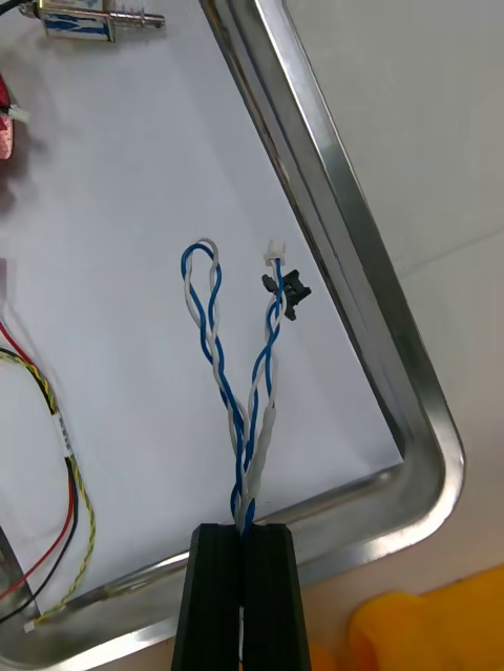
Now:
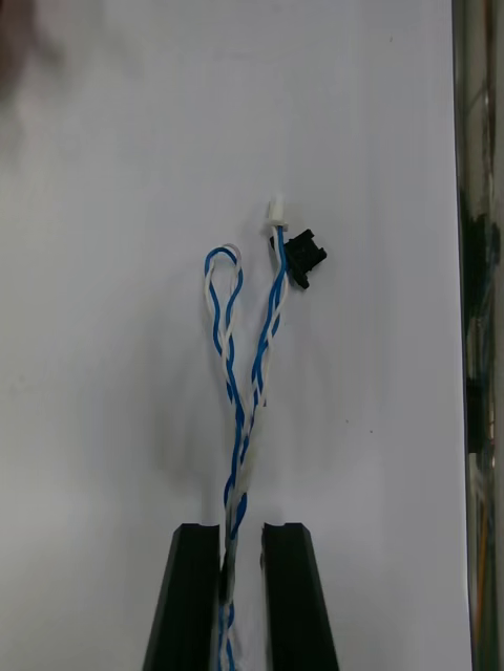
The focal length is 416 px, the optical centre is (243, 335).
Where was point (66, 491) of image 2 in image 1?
[115, 372]
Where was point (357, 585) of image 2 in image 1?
[295, 375]
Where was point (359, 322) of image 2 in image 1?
[238, 224]
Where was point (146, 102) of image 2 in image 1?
[93, 151]
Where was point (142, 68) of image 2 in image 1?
[86, 136]
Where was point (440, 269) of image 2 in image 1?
[269, 182]
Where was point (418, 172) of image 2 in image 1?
[238, 137]
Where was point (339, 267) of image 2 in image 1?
[217, 199]
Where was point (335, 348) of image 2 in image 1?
[230, 242]
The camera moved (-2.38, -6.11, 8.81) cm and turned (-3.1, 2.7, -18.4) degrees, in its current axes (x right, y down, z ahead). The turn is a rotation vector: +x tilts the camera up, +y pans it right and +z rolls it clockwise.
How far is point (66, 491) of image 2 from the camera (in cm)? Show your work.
Match in image 1: (115, 372)
Lens distortion: small
Without the rotation = (115, 372) rotated by (3.1, -2.7, 18.4) degrees = (92, 304)
Disparity in y = 304 − 491 = -187 px
Pixels from centre = 304 − 335 = -31 px
Depth = (focal length × move down − pixels from centre × move ahead) / disparity = (416 × (-6.11) − (-31) × 8.81) / (-187) = (-2541.76 − (-273.11)) / (-187) = -2268.65 / (-187) = 12.1 cm
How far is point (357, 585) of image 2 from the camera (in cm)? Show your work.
Match in image 1: (295, 375)
Lens distortion: small
Without the rotation = (295, 375) rotated by (3.1, -2.7, 18.4) degrees = (264, 364)
Disparity in y = 364 − 585 = -221 px
Pixels from centre = 364 − 335 = 29 px
Depth = (focal length × move down − pixels from centre × move ahead) / disparity = (416 × (-6.11) − 29 × 8.81) / (-221) = (-2541.76 − 255.49) / (-221) = -2797.25 / (-221) = 12.7 cm
